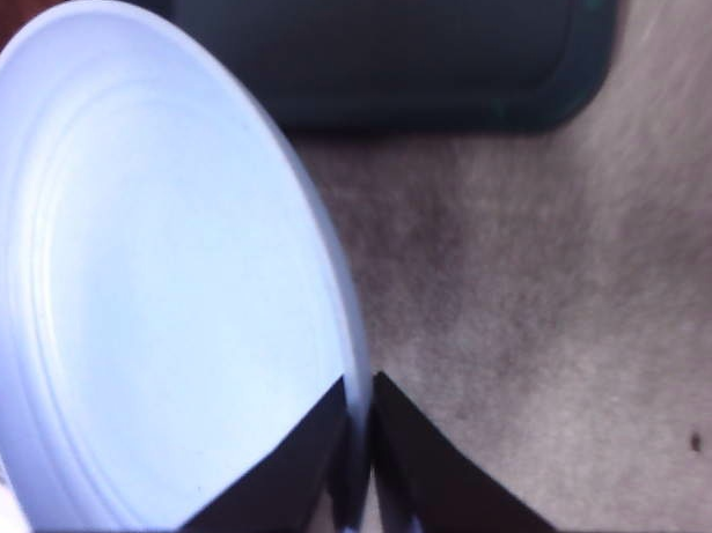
**Question:** depth from camera for the dark grey table at pixel (537, 312)
(in mm) No need to be exact.
**Answer:** 174 mm.

**Question:** Give the depth of the spot at (569, 369) relative to the camera. (in mm) No need to be exact.
**Answer:** 168 mm.

**Question:** Pick the nearer of the spot at (265, 88) and the spot at (416, 128).
**Answer:** The spot at (416, 128).

